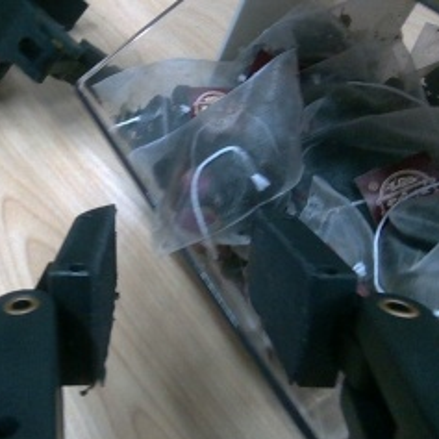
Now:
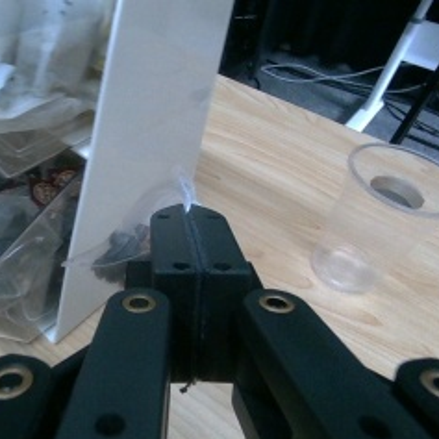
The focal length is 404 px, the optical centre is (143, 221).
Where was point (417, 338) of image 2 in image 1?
out of view
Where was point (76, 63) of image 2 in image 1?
out of view
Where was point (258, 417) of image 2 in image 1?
on the gripper
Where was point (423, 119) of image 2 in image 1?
out of view
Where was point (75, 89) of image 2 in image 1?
out of view
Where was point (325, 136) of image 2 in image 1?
out of view
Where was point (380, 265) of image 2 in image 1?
out of view
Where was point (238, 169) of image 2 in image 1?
out of view
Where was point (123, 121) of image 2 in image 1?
out of view
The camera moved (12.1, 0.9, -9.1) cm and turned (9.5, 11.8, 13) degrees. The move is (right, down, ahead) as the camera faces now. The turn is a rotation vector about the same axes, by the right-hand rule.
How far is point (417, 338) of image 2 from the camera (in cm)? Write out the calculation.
In image 1: out of view, so can't triangulate
Estimated depth ≈ 27.3 cm
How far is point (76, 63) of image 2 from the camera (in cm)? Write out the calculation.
In image 1: out of view, so can't triangulate
Estimated depth ≈ 15.4 cm
